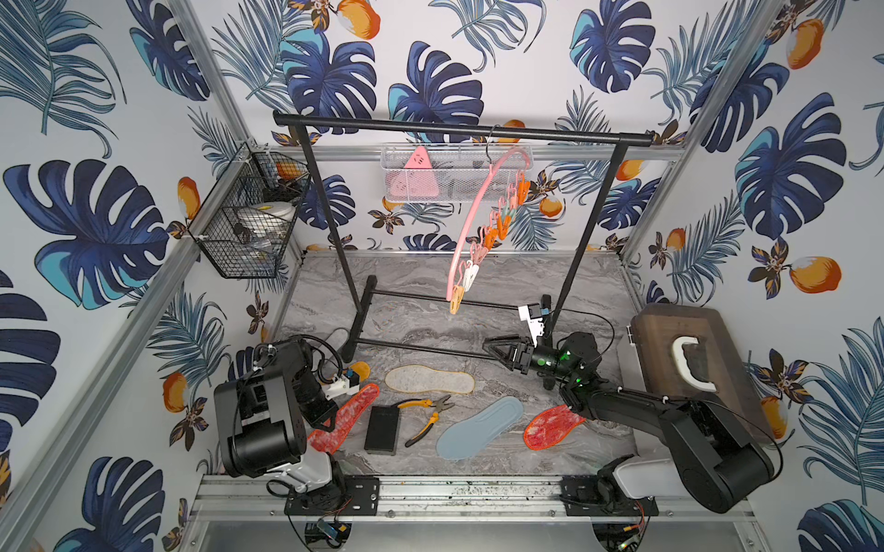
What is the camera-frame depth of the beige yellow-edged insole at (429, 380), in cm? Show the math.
True span ≈ 24.5 cm
Edges: (384, 378), (474, 381)
Span in the image = √((474 - 384)² + (381 - 378)²) = 90 px
Focal length ≈ 340 px
Depth = focal length · true span / span in the image = 340 · 24.5 / 90 = 92.6 cm
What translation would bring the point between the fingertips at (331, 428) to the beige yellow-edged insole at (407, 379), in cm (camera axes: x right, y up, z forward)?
17.6, 9.9, 9.0
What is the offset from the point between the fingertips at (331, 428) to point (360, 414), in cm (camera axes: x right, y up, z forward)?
6.3, 2.3, 3.3
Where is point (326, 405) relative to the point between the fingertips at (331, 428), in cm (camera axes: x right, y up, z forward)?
1.1, 8.0, -6.4
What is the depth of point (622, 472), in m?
0.633
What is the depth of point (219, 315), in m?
0.852
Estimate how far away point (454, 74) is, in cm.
80.9
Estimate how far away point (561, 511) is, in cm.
75.2
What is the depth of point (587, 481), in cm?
77.5
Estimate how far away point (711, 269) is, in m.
0.872
